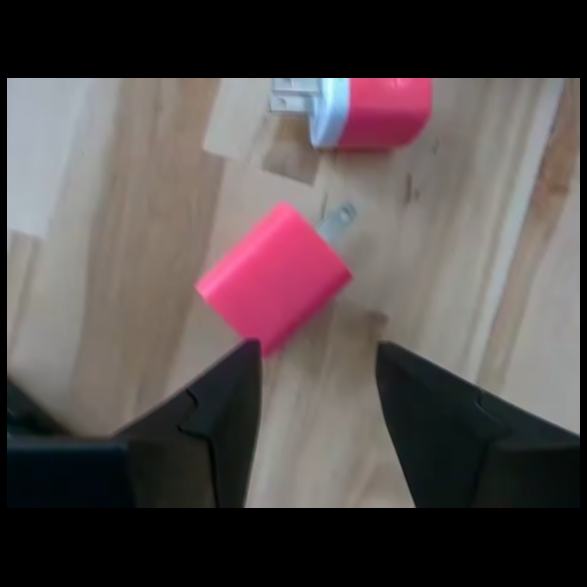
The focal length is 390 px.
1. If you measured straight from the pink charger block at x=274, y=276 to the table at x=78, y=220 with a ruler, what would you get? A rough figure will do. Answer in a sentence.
It comes to 83 mm.
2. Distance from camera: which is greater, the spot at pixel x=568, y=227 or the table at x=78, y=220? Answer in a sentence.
The more distant is the spot at pixel x=568, y=227.
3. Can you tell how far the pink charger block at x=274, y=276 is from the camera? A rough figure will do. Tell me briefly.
Somewhere near 123 mm.
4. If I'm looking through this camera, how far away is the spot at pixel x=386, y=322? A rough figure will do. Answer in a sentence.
The depth is 166 mm.
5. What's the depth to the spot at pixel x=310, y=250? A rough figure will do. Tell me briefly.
Approximately 125 mm.
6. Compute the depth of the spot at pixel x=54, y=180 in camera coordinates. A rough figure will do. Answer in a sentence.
The camera is 143 mm from the spot at pixel x=54, y=180.
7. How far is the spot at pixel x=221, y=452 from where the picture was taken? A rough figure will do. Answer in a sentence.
The depth is 64 mm.
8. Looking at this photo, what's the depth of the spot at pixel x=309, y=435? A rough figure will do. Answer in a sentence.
The depth is 162 mm.
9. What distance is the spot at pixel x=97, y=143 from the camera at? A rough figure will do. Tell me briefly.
Roughly 146 mm from the viewpoint.
